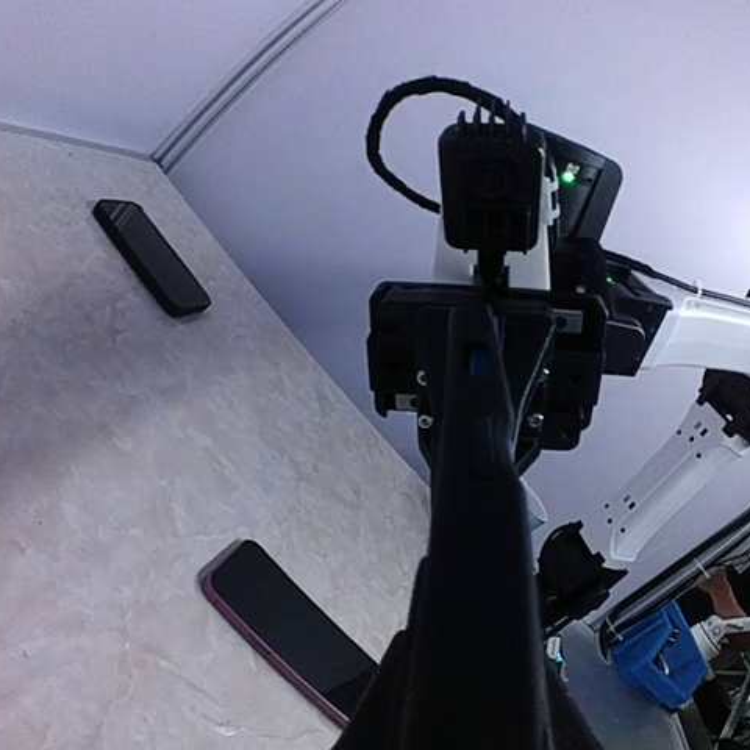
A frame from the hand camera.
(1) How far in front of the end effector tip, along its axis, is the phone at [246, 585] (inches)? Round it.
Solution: 6 in
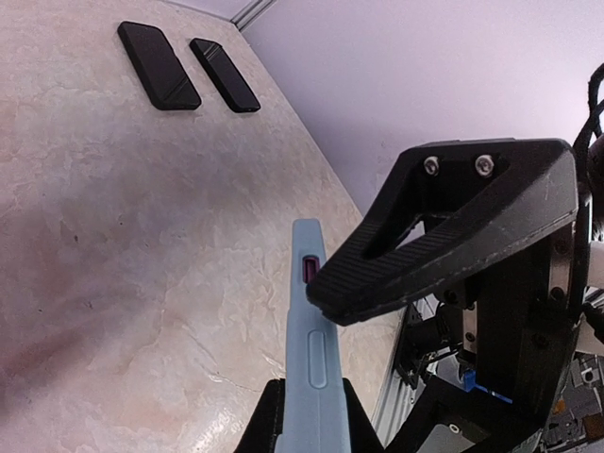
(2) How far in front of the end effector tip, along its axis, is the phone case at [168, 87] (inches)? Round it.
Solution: 13 in
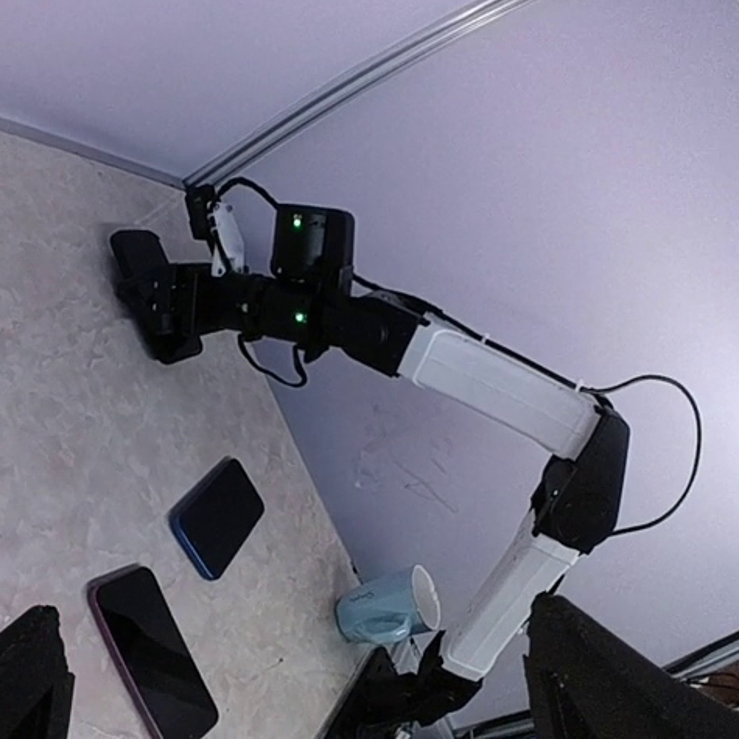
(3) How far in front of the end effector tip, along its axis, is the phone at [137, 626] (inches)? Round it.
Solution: 7 in
